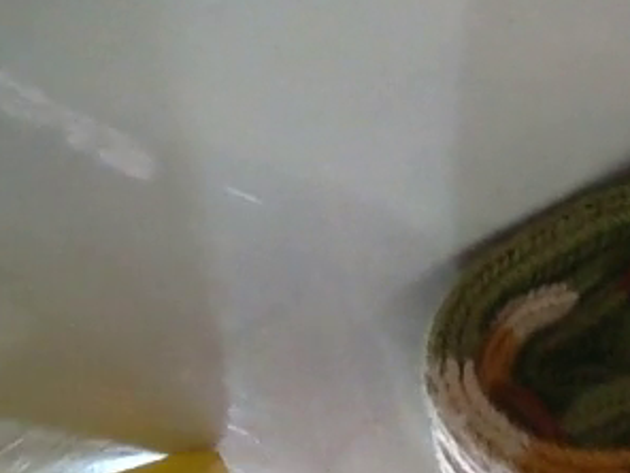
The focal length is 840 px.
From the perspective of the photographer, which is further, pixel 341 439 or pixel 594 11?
pixel 341 439

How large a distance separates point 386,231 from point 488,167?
1.0 cm

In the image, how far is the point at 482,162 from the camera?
7.0 centimetres

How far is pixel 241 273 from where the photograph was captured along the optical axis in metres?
0.071

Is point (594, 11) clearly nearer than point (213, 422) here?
Yes

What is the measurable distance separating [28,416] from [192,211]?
0.093ft

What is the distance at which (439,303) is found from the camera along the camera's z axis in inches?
3.30

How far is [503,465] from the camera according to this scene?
0.228 ft

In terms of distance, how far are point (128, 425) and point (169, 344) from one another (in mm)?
13

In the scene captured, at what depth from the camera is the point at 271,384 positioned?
8.5 centimetres

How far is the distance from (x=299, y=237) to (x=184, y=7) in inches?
0.91

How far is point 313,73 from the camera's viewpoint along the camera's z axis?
0.058m

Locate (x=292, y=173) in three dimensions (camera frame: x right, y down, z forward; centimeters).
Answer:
(-0.2, -0.5, 6.4)

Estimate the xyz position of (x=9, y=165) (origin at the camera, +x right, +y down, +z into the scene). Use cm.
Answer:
(-2.0, -0.5, 5.9)

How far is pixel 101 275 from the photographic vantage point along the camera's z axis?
0.223 ft

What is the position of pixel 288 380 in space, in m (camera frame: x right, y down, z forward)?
(-0.002, 0.014, 0.085)

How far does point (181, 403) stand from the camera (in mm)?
83

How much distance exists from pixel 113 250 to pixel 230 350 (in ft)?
0.057

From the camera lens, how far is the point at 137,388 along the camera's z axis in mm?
79

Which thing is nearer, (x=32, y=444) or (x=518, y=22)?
(x=518, y=22)
